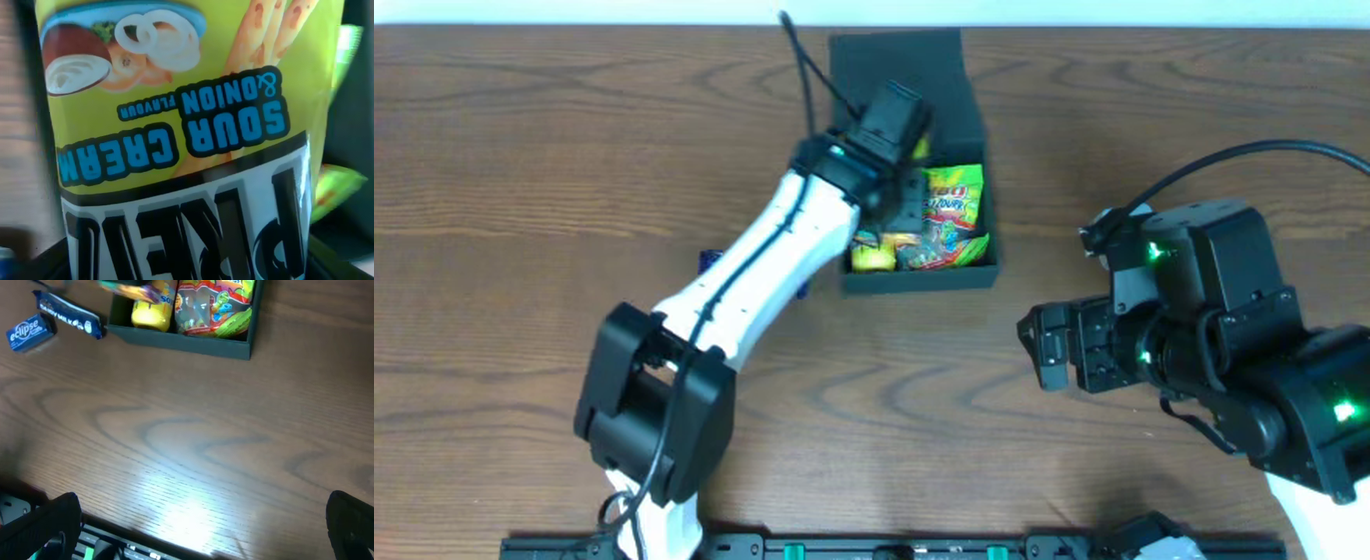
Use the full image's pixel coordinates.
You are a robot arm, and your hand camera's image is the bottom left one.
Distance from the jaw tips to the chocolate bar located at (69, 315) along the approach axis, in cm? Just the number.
37.2
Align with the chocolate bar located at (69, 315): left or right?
left
